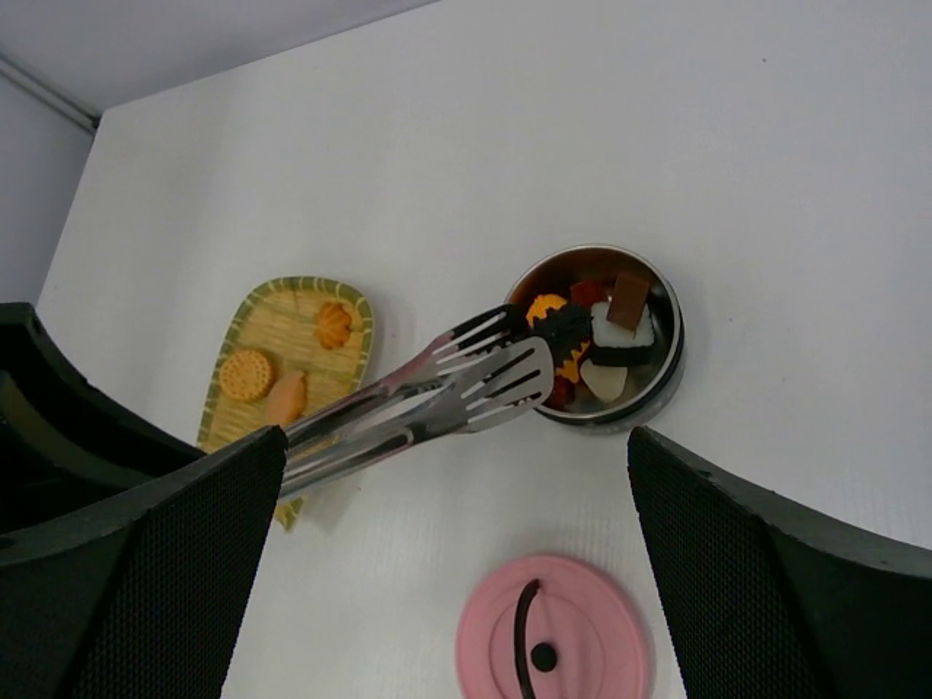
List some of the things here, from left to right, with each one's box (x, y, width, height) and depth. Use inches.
- yellow tray: [198, 277, 176, 253], 21.2 in
- orange toy food: [218, 350, 57, 52], 20.5 in
- orange toy food: [266, 371, 41, 56], 19.8 in
- orange toy food: [316, 303, 36, 47], 19.5 in
- pink round lid: [456, 556, 193, 143], 13.7 in
- metal pot: [507, 245, 179, 188], 13.0 in
- orange toy food: [526, 294, 42, 34], 15.2 in
- red toy food: [545, 376, 30, 35], 15.4 in
- orange toy food: [555, 341, 35, 43], 15.3 in
- red toy food: [569, 281, 38, 28], 15.5 in

